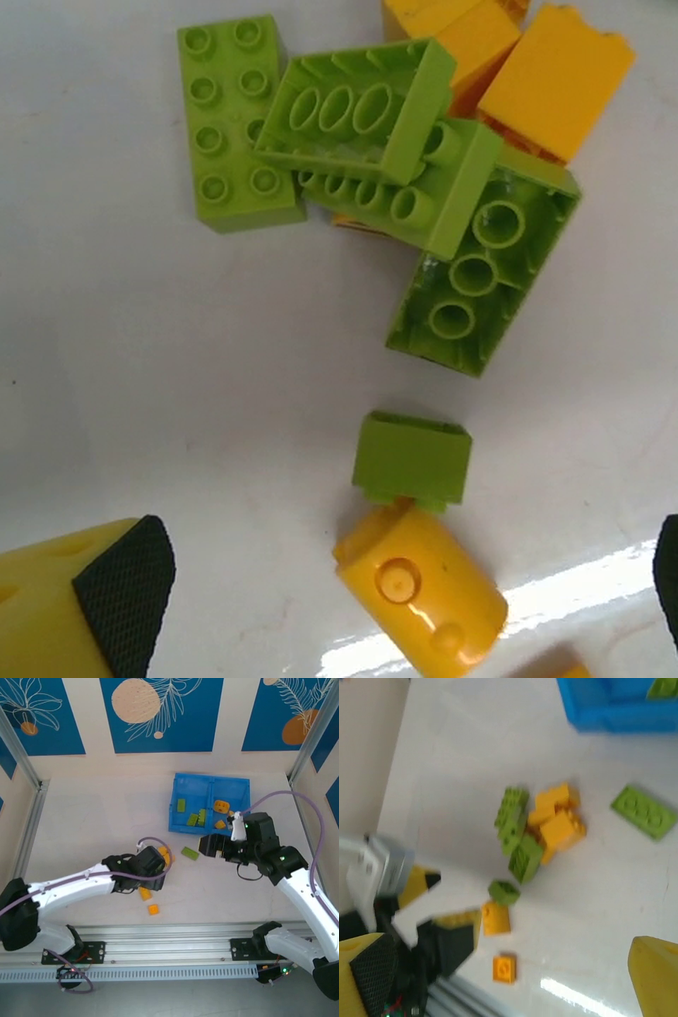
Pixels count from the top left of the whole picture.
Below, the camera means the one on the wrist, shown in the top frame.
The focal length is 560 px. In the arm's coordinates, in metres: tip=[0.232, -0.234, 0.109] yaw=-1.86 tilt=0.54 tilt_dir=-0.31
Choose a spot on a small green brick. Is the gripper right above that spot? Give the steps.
Small green brick: pixel (411, 457)
Going straight down, the gripper lands at: (408, 483)
Gap right in the picture ≈ 0.001 m
Gap up in the picture ≈ 0.007 m
Picture right, in the arm's axes = (cos(yaw), sin(yaw)) = (cos(-1.86), sin(-1.86)) = (-0.285, -0.958)
Picture up, in the arm's axes = (-sin(yaw), cos(yaw)) = (0.958, -0.285)
Move = gap right × picture right + gap up × picture up = 0.001 × (-0.285, -0.958) + 0.007 × (0.958, -0.285) = (0.006, -0.003) m
Goal = tip + move = (0.232, -0.234) + (0.006, -0.003) = (0.238, -0.237) m
Length of the move = √(0.006² + (-0.003)²) = 0.007 m
Lined up (within 0.02 m)? 0.007 < 0.02, so yes
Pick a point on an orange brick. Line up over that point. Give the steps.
Orange brick: pixel (420, 585)
Going straight down, the gripper lands at: (408, 483)
Gap right in the picture ≈ 0.003 m
Gap up in the picture ≈ -0.029 m
Picture right, in the arm's axes = (cos(yaw), sin(yaw)) = (cos(-1.86), sin(-1.86)) = (-0.285, -0.958)
Picture up, in the arm's axes = (-sin(yaw), cos(yaw)) = (0.958, -0.285)
Move = gap right × picture right + gap up × picture up = 0.003 × (-0.285, -0.958) + (-0.029) × (0.958, -0.285) = (-0.029, 0.005) m
Goal = tip + move = (0.232, -0.234) + (-0.029, 0.005) = (0.203, -0.229) m
Length of the move = √((-0.029)² + 0.005²) = 0.029 m
Lined up to begin with (within 0.02 m)? 0.029 ≥ 0.02, so no
